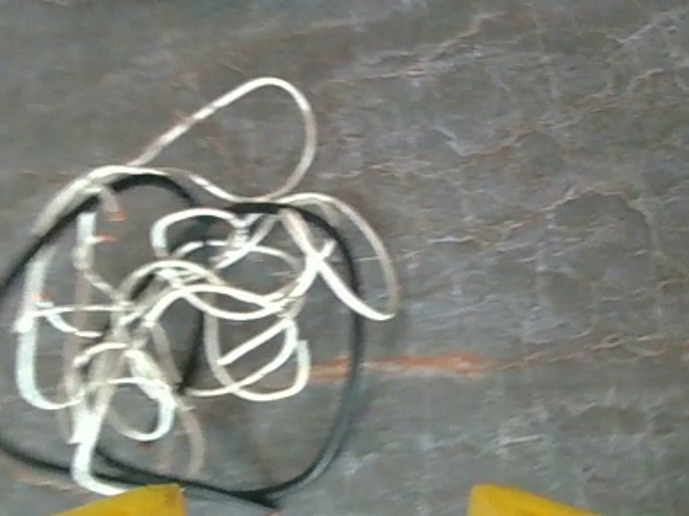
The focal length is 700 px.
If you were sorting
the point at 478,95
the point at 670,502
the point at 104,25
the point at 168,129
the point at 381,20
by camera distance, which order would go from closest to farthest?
1. the point at 670,502
2. the point at 478,95
3. the point at 381,20
4. the point at 168,129
5. the point at 104,25

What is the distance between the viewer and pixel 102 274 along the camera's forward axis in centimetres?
23.6

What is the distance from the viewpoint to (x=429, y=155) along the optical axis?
19.1 centimetres

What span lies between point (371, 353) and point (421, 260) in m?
0.028

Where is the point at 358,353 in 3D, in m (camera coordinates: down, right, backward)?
(0.025, 0.004, -0.184)

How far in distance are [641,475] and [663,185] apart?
6.5cm

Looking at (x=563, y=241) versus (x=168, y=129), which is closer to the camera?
(x=563, y=241)

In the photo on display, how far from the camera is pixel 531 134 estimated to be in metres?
0.180

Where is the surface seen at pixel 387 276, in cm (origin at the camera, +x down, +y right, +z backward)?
(0.5, 1.1, -18.7)

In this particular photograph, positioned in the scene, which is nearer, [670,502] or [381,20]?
[670,502]

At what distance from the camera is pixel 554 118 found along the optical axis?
17.8cm

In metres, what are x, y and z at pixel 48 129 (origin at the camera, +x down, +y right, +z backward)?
(-0.051, -0.117, -0.271)

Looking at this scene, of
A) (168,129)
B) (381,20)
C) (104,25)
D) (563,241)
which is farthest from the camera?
(104,25)

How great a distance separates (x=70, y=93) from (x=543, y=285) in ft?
0.656

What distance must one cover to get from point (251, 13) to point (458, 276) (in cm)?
12.2

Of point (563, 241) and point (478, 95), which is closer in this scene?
point (563, 241)

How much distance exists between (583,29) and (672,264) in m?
0.066

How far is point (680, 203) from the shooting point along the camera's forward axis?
0.523 feet

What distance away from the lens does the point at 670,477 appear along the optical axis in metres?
0.146

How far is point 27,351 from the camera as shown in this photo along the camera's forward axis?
0.794 feet

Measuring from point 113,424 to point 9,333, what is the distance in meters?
0.064

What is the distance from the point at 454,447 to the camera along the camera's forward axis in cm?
16.7

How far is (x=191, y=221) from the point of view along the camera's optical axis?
0.224m
